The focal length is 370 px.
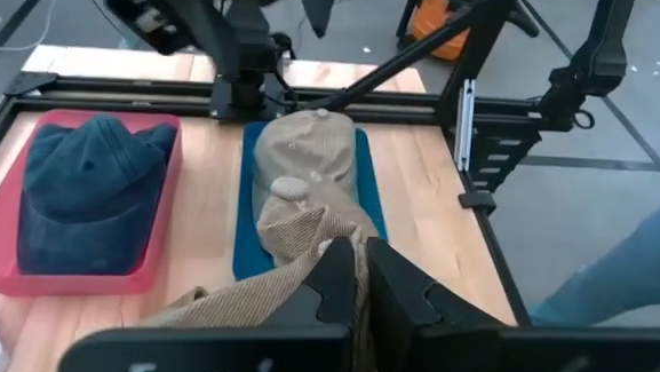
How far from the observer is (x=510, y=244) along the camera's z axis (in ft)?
5.594

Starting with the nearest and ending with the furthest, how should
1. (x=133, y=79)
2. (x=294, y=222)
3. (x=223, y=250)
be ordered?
(x=294, y=222), (x=223, y=250), (x=133, y=79)

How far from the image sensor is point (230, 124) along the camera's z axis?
0.650 meters

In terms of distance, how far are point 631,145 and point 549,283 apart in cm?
139.2

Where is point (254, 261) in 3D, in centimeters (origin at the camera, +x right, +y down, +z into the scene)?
(-9.4, 9.4, 45.6)

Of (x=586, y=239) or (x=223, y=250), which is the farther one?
(x=586, y=239)

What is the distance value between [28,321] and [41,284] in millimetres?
54

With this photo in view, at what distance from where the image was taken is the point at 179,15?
0.222 metres

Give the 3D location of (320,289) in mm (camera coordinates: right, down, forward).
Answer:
(-2, 20, 72)

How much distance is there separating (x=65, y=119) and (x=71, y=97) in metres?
0.115

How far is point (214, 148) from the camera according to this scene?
1.996 ft

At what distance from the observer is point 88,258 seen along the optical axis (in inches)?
16.51

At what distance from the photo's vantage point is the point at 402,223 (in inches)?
22.44

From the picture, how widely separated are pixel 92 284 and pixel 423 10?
257.2cm

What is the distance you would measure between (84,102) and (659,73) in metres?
3.950

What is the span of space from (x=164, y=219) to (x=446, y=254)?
0.400m

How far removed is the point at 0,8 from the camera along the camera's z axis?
2.257m

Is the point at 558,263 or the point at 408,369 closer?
the point at 408,369

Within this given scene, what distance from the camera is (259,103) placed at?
2.120 feet

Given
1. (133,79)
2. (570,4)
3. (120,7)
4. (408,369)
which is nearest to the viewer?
(408,369)

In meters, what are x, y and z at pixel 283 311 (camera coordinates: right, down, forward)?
(-0.008, 0.022, 0.063)

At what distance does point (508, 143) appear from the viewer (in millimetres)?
772

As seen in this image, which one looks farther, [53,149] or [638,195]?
[638,195]
